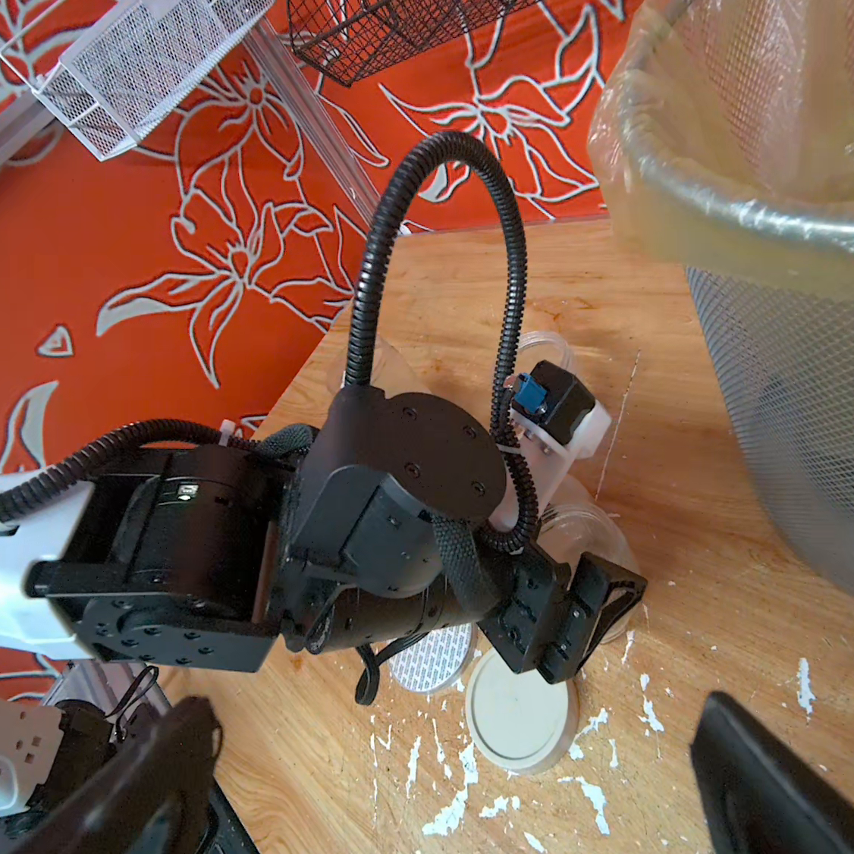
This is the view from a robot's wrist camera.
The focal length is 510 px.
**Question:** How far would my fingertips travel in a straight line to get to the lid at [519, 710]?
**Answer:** Something like 31.3cm.

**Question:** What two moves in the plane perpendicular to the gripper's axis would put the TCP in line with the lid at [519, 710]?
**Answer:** It's 4.4cm to the right and 24.7cm down.

